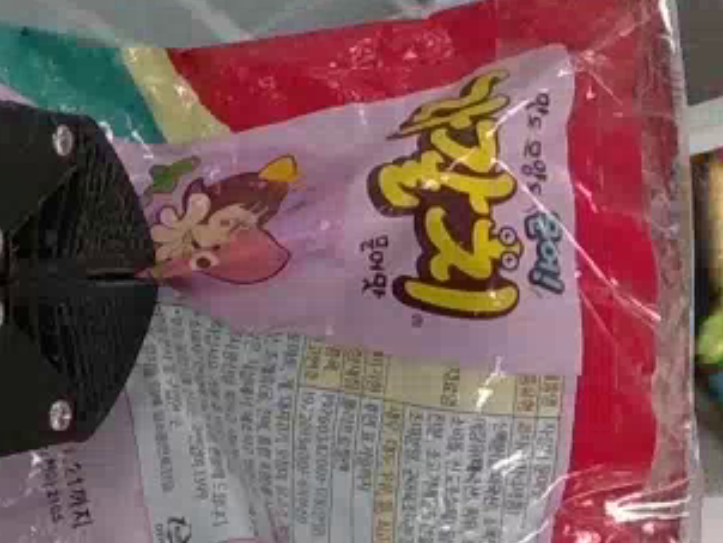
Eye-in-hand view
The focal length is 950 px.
**Question:** Using depth, how far is the surface at <638, 453> from the surface at <34, 324>, in cm?
**Answer:** 9.0 cm

**Question:** So how far away from us is the surface at <638, 453> in this picture, in cm?
**Answer:** 14.0 cm

**Question:** Estimate the real-world distance between the surface at <1, 321> and the surface at <65, 214>. Measure in cm.
**Answer:** 2.1 cm

**Question:** Along the viewing direction, how far away is the surface at <477, 343>, in cm?
**Answer:** 13.8 cm

**Question:** Could you tell me how far apart the surface at <477, 343> and the surface at <582, 65> really are, in cm?
**Answer:** 5.0 cm

**Question:** How far is the surface at <34, 324> from me, looking through this camera, in cm?
**Answer:** 14.1 cm

**Question:** quick q: the surface at <1, 321> under 7 cm from the cam? Yes or no?
**Answer:** no

**Question:** Estimate the camera's range to the surface at <65, 214>. Measure in cm.
**Answer:** 14.6 cm

